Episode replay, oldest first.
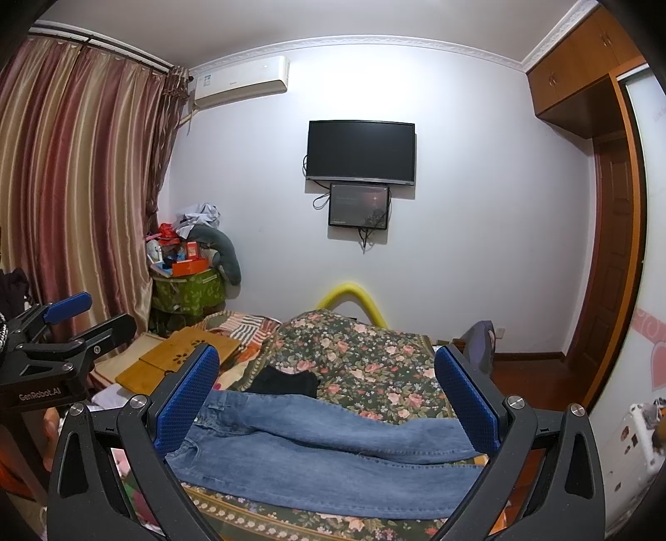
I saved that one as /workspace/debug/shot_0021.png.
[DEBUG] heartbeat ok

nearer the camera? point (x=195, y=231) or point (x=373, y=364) Point (x=373, y=364).
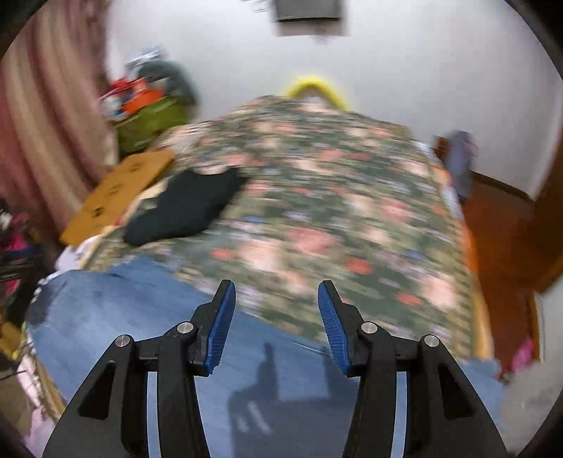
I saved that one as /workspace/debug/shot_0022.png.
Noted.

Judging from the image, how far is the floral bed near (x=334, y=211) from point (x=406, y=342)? About 32 cm.
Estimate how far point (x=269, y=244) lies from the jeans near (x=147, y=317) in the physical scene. About 19 cm.
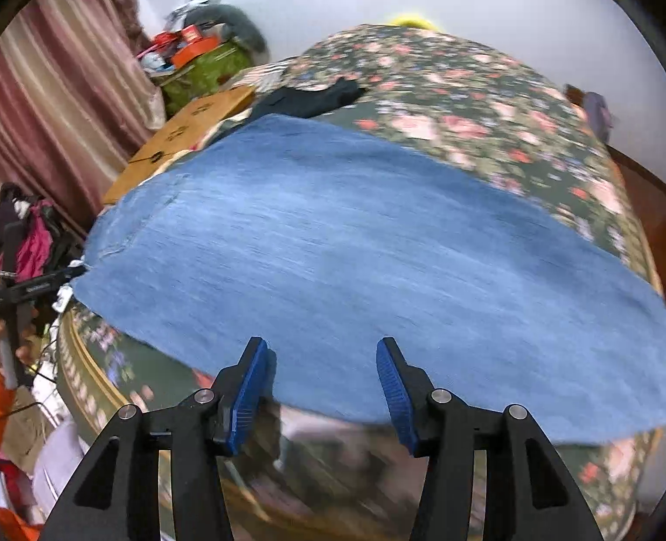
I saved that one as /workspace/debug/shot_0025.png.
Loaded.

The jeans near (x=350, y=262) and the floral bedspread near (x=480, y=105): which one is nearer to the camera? The jeans.
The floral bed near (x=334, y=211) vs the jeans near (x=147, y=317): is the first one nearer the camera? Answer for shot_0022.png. No.
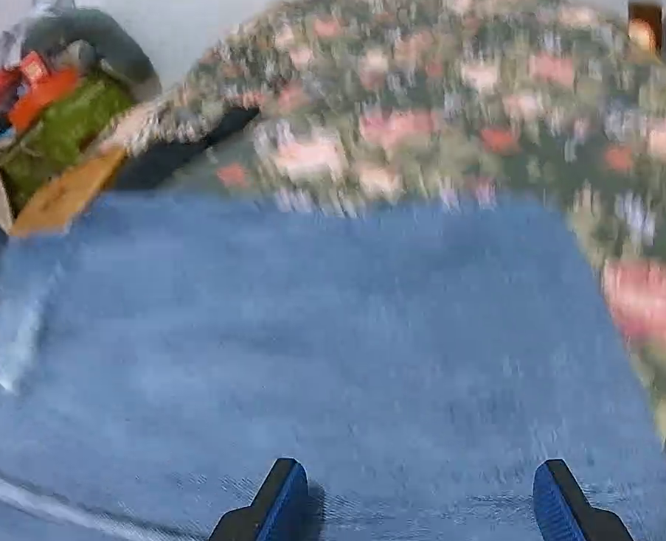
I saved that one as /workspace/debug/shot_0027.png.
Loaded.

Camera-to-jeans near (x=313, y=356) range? About 17 cm.
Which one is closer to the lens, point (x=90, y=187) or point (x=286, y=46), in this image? Point (x=286, y=46).
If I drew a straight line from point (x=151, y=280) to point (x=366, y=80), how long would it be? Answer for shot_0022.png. About 147 cm.
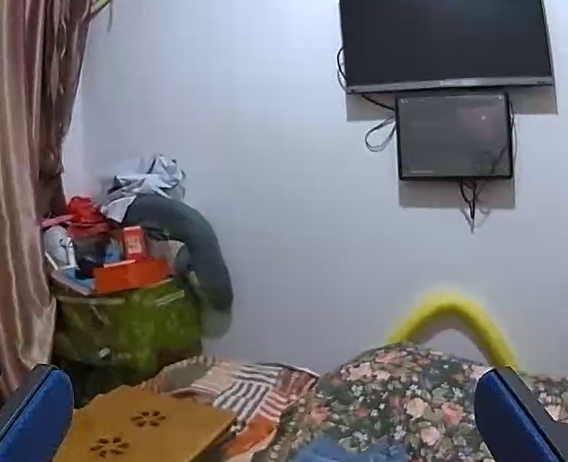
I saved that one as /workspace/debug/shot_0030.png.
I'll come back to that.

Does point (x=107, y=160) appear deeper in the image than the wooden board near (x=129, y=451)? Yes.
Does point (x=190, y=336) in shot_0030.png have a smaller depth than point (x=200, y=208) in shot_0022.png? No.
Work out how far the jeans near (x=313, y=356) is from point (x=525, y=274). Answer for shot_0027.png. About 9 cm.
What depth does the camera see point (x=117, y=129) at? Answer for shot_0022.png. About 123 cm.
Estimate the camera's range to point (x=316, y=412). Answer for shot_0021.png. About 58 cm.
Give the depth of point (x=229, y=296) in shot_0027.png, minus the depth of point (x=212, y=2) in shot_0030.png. -171 cm.
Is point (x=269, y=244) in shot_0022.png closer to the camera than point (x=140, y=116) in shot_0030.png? Yes.
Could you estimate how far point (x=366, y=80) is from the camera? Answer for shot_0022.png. About 101 cm.
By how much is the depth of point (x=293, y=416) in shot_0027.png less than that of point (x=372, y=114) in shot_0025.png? 12 cm.
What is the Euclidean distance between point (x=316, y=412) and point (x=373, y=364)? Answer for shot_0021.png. About 38 cm.
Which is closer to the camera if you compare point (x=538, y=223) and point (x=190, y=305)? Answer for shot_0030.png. Point (x=538, y=223).
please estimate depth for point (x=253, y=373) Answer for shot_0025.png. About 9 cm.
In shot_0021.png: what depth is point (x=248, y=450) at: About 42 cm.
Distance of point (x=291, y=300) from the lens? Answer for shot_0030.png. About 191 cm.
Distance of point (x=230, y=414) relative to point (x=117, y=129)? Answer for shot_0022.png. About 190 cm.
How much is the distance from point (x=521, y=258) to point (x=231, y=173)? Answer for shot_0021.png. About 239 cm.
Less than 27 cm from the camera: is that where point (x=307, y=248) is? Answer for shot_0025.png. Yes.
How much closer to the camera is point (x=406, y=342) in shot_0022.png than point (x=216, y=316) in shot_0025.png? 7 cm.
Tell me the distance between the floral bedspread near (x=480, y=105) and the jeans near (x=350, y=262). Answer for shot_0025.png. About 37 cm.
